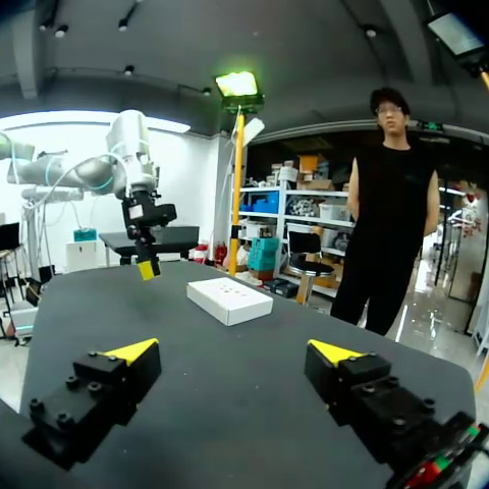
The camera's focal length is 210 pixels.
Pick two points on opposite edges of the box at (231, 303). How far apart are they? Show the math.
Actual size ~ 21.8 cm
Endpoints: (187, 283), (260, 316)
Apparent size = sqrt((260 - 187)**2 + (316 - 283)**2) = 80 px
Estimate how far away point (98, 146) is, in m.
2.406
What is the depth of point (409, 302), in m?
2.483
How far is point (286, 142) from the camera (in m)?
3.352
